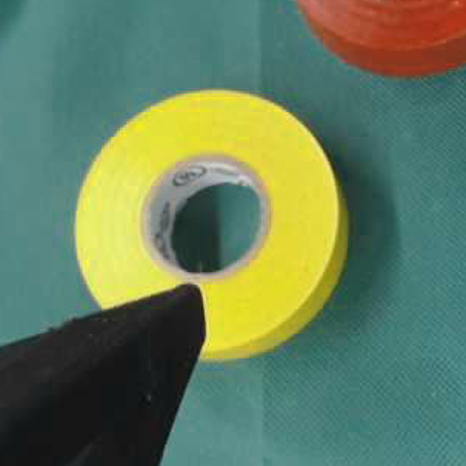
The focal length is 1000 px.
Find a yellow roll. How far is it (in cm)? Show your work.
Pixel: (199, 140)
Edges: (97, 158), (336, 282)
Span in pixels = sqrt((336 - 97)^2 + (282 - 158)^2) = 269 px
True span ≈ 7.6 cm
Distance = focal length * true span / span in pixels = 1000 * 7.6 / 269 = 28.3 cm
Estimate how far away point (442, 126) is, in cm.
29.0
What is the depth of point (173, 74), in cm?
30.6
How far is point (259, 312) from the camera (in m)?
0.265
